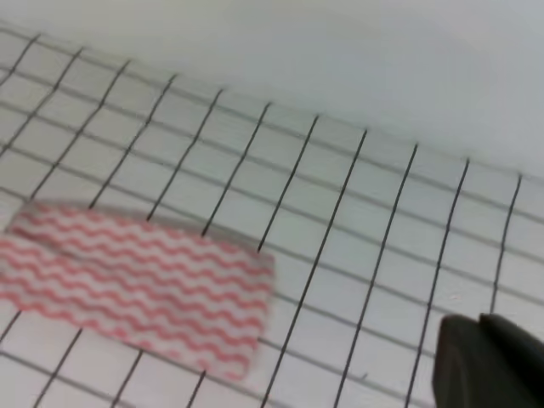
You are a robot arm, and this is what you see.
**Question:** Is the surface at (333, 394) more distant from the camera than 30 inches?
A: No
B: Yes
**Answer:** A: No

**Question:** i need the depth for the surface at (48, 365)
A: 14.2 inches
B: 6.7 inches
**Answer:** A: 14.2 inches

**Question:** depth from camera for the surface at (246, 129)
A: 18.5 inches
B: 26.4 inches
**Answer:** A: 18.5 inches

